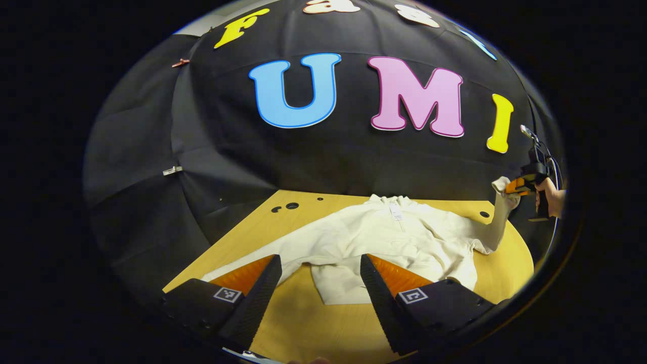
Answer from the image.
[request] what is distance of pixel 406,212 to the camera
I need it in mm. Roughly is fine.
[reply] 527
[request] How far are pixel 406,212 and pixel 319,142 from each other (mm)? Roughly is fine.
[reply] 430
[request] From where this photo was taken, how far away is pixel 411,218 (mm)? Roughly is fine.
[reply] 491
[request] camera to pixel 255,138 distance pls
I need it in mm. Roughly is fine.
[reply] 609
[request] What is the direct line distance between pixel 274,118 and pixel 411,218 (mm)? Roughly is fine.
[reply] 634
[request] Is pixel 322,259 located more distant from the camera compared to pixel 274,118?
[reply] nope
[request] How far off is pixel 375,140 from whoever took this picture (mm)? Roughly is fine.
[reply] 507
